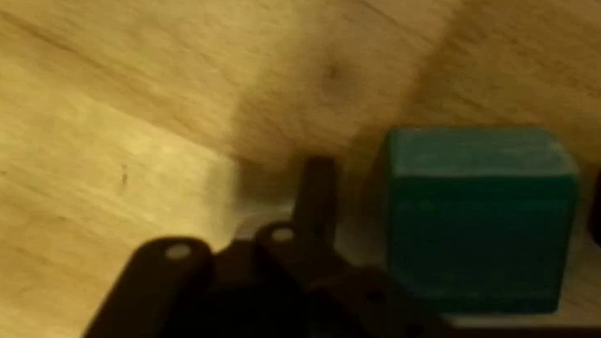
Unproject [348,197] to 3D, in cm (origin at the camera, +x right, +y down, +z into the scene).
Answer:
(1.3, 0.7, 15.5)

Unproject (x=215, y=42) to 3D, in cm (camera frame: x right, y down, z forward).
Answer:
(-2.0, -3.0, 14.4)

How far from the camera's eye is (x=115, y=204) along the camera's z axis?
0.17m

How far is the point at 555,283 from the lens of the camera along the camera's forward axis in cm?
12.6

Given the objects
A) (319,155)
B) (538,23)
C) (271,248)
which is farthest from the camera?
(319,155)

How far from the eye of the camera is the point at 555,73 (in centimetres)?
13.5

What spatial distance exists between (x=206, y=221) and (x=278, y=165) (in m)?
0.03

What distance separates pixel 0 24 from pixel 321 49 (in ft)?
0.25

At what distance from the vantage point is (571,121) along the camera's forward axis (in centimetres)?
13.9

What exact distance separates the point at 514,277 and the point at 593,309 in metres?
0.05

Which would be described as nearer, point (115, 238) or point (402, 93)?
point (402, 93)

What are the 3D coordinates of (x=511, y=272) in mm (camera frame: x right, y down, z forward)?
(46, 22, 126)

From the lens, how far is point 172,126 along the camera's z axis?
15.4 cm

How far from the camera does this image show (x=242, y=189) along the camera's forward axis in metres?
0.16

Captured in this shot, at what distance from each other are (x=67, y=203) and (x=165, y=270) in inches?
2.80

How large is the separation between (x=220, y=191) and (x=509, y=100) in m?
0.08

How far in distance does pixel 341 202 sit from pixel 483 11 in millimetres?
59

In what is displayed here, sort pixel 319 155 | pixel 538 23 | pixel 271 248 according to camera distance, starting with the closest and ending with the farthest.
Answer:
1. pixel 271 248
2. pixel 538 23
3. pixel 319 155

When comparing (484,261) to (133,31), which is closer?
(484,261)

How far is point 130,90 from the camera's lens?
0.15m

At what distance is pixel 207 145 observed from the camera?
155 millimetres

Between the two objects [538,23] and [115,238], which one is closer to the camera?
[538,23]

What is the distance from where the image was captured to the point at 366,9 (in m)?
0.14
